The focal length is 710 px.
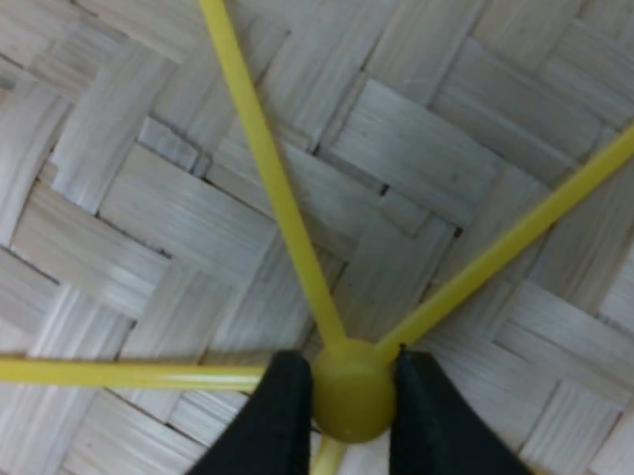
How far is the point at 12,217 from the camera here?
0.134 metres

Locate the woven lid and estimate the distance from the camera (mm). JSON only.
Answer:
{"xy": [382, 152], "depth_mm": 131}

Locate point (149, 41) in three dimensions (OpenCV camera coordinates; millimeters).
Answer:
(-31, -36, 130)

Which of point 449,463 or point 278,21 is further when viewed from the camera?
point 278,21

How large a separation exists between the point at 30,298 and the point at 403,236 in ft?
0.233

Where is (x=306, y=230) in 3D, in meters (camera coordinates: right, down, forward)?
(-0.002, -0.001, 0.131)

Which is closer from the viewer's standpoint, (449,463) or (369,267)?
(449,463)

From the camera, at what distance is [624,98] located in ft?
0.425

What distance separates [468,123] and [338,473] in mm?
67

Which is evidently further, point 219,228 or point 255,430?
point 219,228

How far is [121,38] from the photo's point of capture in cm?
13.1

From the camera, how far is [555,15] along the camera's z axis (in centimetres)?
12.7

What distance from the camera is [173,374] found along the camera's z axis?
130mm

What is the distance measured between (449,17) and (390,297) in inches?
2.04

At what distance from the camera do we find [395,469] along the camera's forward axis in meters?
0.112

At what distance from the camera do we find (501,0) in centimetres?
12.6

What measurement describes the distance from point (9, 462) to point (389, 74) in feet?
0.338

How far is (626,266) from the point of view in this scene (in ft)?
0.431
